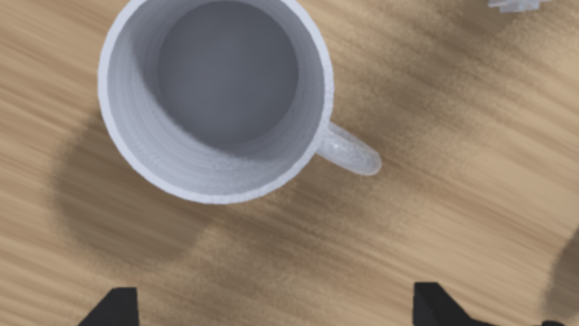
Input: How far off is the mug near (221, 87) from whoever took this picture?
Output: Roughly 296 mm.
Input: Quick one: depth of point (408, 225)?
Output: Roughly 323 mm.
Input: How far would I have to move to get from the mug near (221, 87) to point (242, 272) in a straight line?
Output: Roughly 105 mm.
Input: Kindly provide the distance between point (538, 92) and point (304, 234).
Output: Roughly 152 mm.
